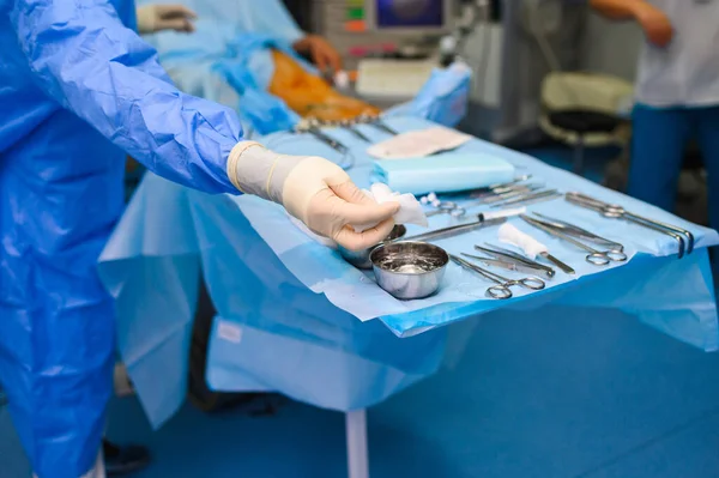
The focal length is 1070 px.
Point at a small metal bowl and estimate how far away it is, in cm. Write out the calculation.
Location: (409, 268)
Opposite edges: (372, 265), (445, 270)
Span in the image = √((445 - 372)² + (270 - 265)²) = 73 px
Physical span ≈ 9.2 cm
Depth = focal length · physical span / span in the image = 1070 · 9.2 / 73 = 134.8 cm
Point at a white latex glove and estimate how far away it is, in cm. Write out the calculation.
Location: (312, 194)
Opposite edges: (230, 153), (390, 231)
Span in the image = √((390 - 230)² + (231 - 153)²) = 178 px
Physical span ≈ 20.6 cm
Depth = focal length · physical span / span in the image = 1070 · 20.6 / 178 = 123.8 cm
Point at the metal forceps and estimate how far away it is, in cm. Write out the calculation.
Location: (634, 219)
Opposite edges: (567, 193), (693, 242)
Span in the image = √((693 - 567)² + (242 - 193)²) = 135 px
Physical span ≈ 19.0 cm
Depth = focal length · physical span / span in the image = 1070 · 19.0 / 135 = 150.6 cm
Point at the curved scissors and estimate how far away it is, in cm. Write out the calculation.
Location: (591, 250)
Opposite edges: (520, 217), (624, 261)
Span in the image = √((624 - 520)² + (261 - 217)²) = 113 px
Physical span ≈ 14.5 cm
Depth = focal length · physical span / span in the image = 1070 · 14.5 / 113 = 137.3 cm
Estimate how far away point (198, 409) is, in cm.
205.1
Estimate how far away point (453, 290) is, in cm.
131.9
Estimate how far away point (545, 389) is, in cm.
207.2
